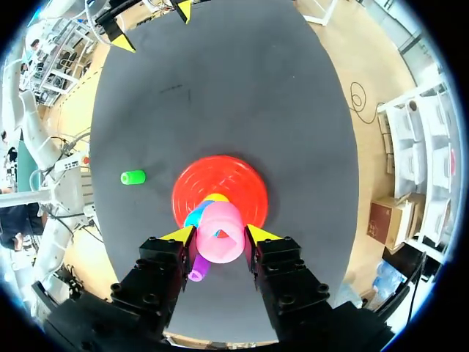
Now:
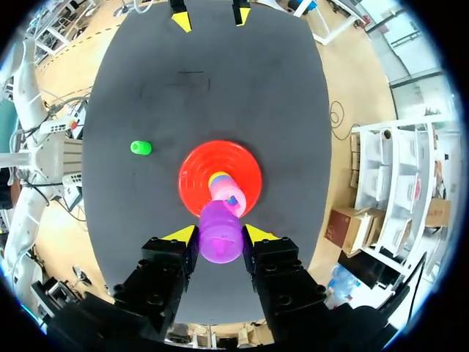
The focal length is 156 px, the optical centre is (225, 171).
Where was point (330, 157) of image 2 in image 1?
[354, 148]
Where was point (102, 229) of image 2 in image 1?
[120, 255]
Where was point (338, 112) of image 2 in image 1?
[359, 94]
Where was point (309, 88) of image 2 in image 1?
[308, 67]
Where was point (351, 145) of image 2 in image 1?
[380, 127]
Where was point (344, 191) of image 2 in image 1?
[381, 180]
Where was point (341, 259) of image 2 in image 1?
[385, 256]
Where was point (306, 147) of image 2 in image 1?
[321, 141]
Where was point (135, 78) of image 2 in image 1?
[122, 108]
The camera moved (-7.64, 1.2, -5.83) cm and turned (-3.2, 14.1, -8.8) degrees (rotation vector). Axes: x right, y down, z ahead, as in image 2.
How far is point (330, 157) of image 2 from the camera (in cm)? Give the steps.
In image 1: (354, 148)
Lens distortion: too large to triangulate
Depth ≈ 34.3 cm
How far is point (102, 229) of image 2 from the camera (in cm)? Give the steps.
In image 1: (120, 255)
Lens distortion: too large to triangulate
Depth ≈ 31.5 cm
